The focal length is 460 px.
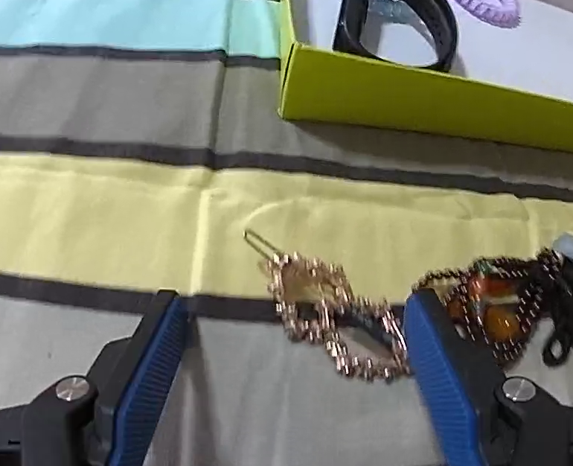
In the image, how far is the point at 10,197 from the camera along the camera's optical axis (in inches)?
5.24

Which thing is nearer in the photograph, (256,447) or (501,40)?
(256,447)

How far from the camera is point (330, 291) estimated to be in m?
0.137

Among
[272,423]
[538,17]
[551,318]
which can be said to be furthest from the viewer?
[538,17]

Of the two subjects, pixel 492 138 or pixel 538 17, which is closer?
pixel 492 138

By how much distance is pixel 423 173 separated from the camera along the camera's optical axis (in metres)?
0.164

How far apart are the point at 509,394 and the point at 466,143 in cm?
12.3

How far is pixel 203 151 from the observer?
6.03 inches

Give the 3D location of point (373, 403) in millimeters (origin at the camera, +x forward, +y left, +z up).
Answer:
(123, -24, -49)

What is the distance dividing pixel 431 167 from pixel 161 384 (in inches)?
4.82

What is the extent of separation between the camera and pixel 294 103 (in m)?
0.159

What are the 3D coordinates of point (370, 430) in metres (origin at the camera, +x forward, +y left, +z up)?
(0.119, -0.023, -0.056)

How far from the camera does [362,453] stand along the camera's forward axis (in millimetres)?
116

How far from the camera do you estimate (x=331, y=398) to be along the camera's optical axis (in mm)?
122

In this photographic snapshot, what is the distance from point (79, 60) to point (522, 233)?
7.48 inches

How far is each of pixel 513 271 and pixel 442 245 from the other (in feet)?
0.087

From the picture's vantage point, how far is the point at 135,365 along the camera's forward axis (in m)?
0.088

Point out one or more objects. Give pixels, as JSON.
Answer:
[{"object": "gold chain", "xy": [338, 321]}]
